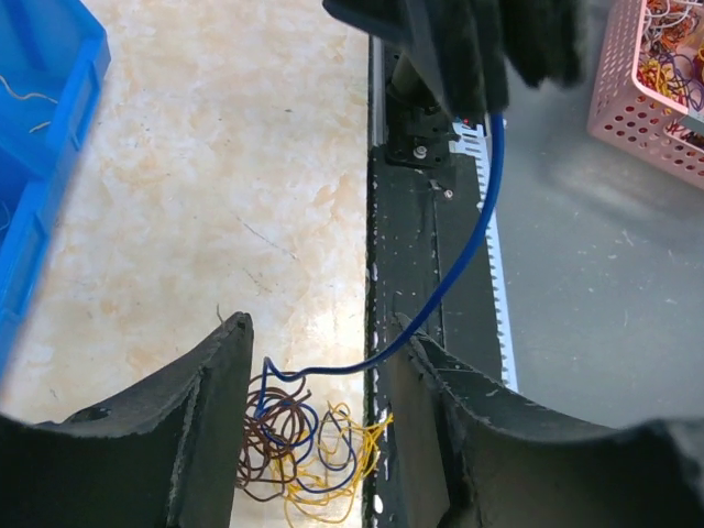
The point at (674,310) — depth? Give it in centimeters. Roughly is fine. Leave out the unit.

50

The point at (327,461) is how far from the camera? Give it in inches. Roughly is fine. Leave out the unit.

14

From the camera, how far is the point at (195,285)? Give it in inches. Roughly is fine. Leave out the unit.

15

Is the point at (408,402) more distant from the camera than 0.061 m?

Yes

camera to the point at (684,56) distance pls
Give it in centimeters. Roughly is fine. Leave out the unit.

67

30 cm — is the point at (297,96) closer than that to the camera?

No

